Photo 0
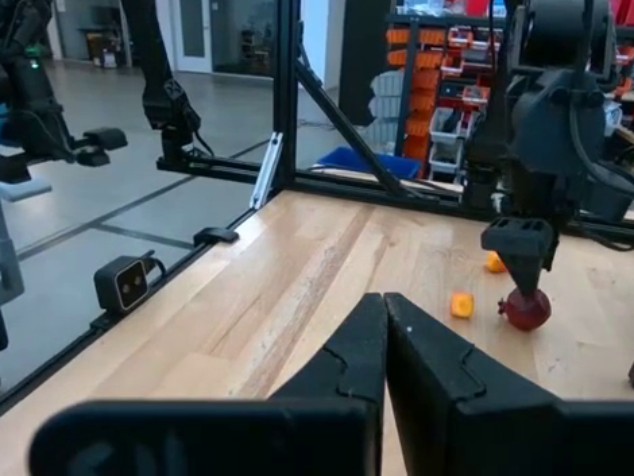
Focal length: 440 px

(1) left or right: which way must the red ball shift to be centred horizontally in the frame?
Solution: Left
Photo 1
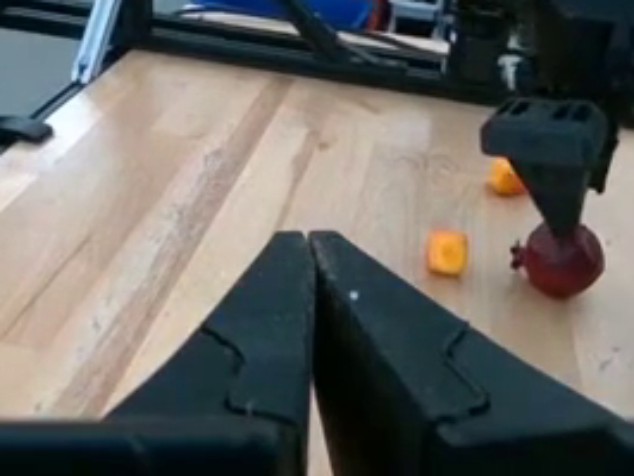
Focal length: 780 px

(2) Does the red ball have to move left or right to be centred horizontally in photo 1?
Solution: Left
